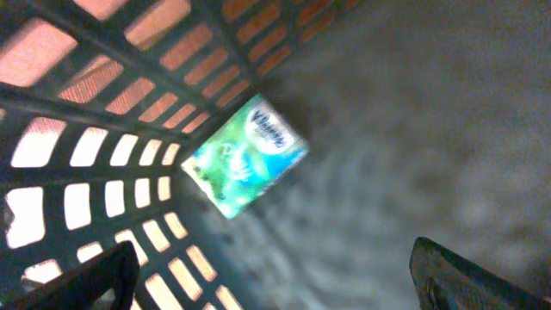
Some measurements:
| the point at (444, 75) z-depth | 23 cm. |
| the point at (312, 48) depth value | 24 cm. |
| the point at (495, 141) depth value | 22 cm. |
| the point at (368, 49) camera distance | 23 cm. |
